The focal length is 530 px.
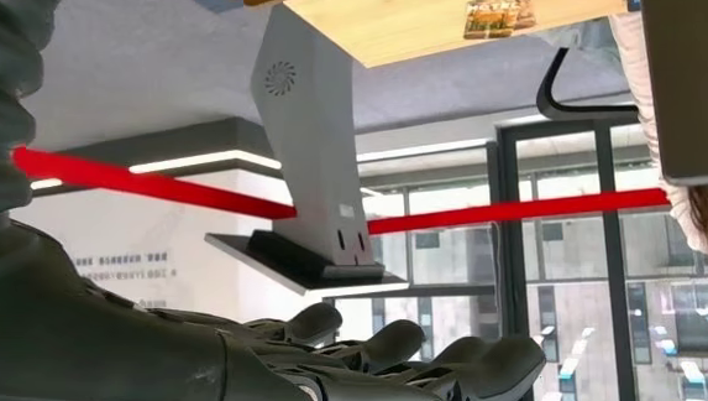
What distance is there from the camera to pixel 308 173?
1.313 meters

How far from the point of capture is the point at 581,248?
3461 mm

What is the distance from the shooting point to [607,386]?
3.272 metres

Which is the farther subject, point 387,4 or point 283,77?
point 283,77

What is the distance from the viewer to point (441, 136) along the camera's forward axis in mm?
3746

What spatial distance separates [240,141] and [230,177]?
23.1cm

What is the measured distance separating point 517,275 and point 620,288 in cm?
66.6

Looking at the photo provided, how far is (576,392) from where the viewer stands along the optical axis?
11.007 ft

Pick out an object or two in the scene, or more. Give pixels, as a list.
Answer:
- card [498,12]

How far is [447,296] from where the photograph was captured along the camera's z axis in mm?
3921

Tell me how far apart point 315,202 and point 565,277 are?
8.871ft

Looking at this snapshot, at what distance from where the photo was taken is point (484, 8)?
1.774 ft

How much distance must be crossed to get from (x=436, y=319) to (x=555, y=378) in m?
0.927

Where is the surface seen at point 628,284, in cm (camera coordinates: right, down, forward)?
(176.6, 53.6, 329.3)

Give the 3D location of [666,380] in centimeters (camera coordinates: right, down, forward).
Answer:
(192.9, 111.0, 312.7)

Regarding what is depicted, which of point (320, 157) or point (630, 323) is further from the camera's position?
point (630, 323)

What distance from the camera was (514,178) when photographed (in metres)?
3.788

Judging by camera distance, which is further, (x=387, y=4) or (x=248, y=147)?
(x=248, y=147)
